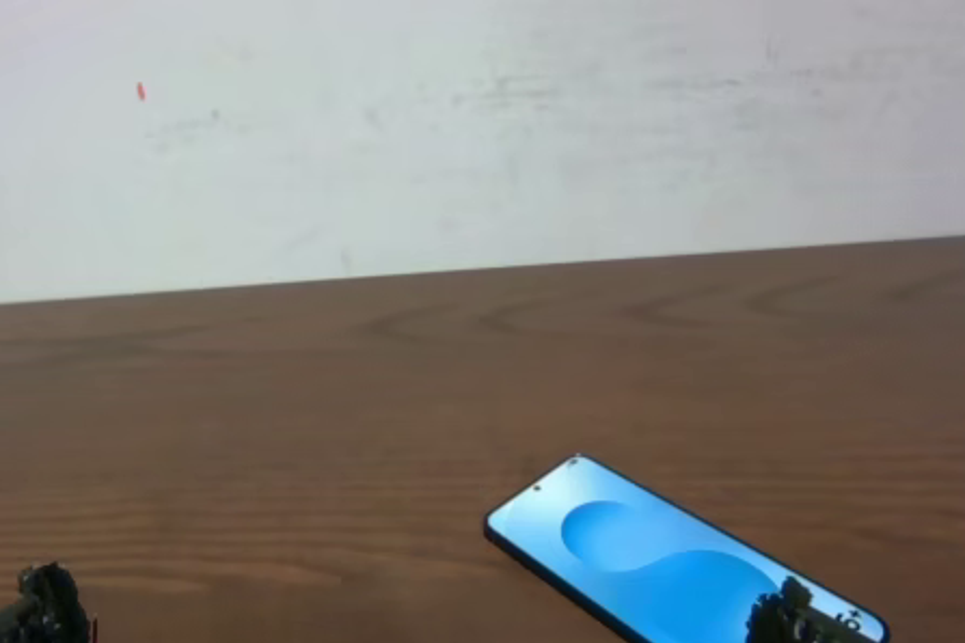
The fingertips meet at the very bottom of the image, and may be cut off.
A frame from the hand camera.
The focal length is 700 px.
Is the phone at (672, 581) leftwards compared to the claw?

no

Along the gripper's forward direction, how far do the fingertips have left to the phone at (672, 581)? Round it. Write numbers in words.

six inches

